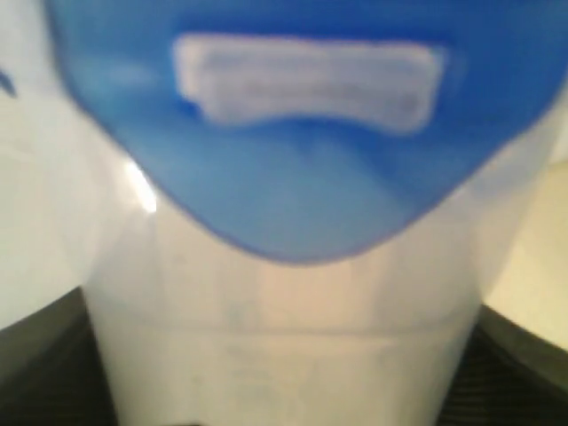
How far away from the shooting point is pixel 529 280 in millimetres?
226

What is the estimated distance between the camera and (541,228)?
20.6cm

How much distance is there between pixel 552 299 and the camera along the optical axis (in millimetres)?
218
